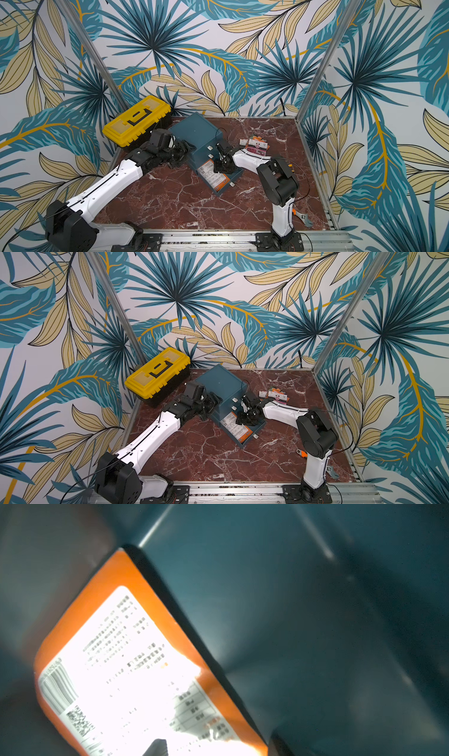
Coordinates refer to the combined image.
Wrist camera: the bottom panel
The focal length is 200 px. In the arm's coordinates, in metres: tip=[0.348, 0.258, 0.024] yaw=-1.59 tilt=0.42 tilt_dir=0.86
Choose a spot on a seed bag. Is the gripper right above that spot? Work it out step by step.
Seed bag: at (127, 660)
Going straight down, the gripper lands at: (222, 738)
Gap right in the picture ≈ -0.050 m
Gap up in the picture ≈ 0.036 m
Picture right, in the arm's axes = (cos(yaw), sin(yaw)) = (cos(-1.59), sin(-1.59)) = (-0.019, -1.000)
Picture up, in the arm's axes = (-sin(yaw), cos(yaw)) = (1.000, -0.019)
Move = gap right * picture right + gap up * picture up = -0.050 * (-0.019, -1.000) + 0.036 * (1.000, -0.019) = (0.037, 0.049) m
Goal = tip + move = (0.348, 0.258) + (0.037, 0.049) = (0.385, 0.307) m
Length of the move = sqrt(0.037^2 + 0.049^2) = 0.061 m
Lined up (within 0.02 m)? 0.061 >= 0.02, so no
